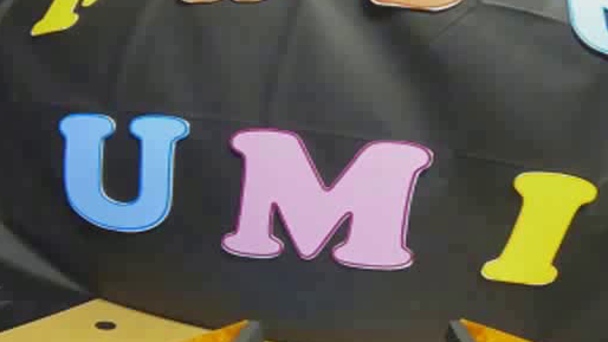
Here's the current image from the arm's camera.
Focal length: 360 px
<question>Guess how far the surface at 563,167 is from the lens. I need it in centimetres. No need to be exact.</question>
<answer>I'd say 53 cm.</answer>
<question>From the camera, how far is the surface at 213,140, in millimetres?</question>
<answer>633 mm from the camera.</answer>
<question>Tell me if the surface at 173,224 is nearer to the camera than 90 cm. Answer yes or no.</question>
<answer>yes</answer>
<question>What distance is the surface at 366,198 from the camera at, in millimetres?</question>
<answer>Looks like 609 mm.</answer>
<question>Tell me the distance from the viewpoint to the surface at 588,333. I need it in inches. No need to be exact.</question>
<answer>Close to 23 in.</answer>
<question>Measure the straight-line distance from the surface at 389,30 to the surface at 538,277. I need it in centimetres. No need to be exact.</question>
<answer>62 cm or so.</answer>
